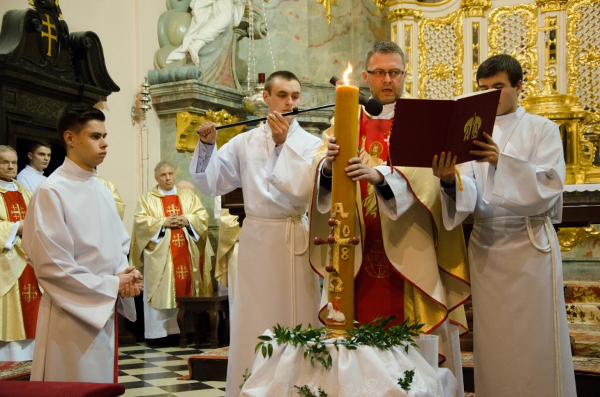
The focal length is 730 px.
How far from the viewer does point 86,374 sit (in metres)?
3.11

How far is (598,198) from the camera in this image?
17.8ft

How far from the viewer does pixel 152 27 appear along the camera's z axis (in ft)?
31.1

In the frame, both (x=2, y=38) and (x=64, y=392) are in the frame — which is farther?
(x=2, y=38)

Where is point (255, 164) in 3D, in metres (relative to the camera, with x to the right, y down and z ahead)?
(-0.23, -0.18, 3.85)

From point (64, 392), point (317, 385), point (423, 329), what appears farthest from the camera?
point (423, 329)

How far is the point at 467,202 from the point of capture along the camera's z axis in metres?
2.82

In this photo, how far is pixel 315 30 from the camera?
34.7ft

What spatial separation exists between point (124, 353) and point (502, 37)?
561 cm

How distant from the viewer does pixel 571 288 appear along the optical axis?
687cm

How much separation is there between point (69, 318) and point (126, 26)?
6.64 meters

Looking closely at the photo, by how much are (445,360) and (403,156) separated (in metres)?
0.88

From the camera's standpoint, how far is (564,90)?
828 cm

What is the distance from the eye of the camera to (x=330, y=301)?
2.21 metres

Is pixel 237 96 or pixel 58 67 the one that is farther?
pixel 237 96

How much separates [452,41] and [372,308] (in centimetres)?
663

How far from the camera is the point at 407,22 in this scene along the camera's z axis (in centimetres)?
912

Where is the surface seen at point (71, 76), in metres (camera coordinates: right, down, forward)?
(-2.50, -1.33, 8.05)

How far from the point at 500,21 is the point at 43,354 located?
23.4 feet

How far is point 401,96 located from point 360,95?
689mm

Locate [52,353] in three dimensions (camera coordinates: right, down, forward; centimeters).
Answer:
(-104, 65, 309)

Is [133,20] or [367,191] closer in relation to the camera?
[367,191]

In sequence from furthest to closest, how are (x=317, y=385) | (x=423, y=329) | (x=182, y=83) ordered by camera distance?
1. (x=182, y=83)
2. (x=423, y=329)
3. (x=317, y=385)
